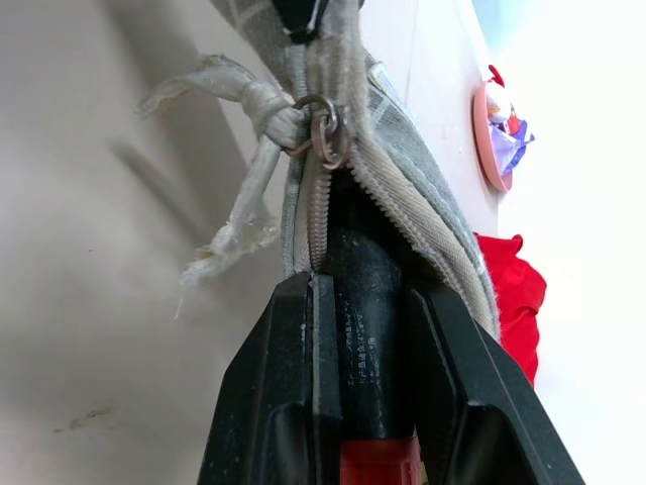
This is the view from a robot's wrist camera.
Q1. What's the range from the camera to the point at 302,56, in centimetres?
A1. 8.3 cm

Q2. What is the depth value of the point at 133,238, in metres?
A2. 0.149 m

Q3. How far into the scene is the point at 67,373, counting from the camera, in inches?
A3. 4.8 in

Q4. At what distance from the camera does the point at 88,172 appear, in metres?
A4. 0.139 m

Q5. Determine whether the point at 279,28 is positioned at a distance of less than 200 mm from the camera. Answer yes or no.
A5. yes

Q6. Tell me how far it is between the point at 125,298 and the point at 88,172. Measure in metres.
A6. 0.046 m

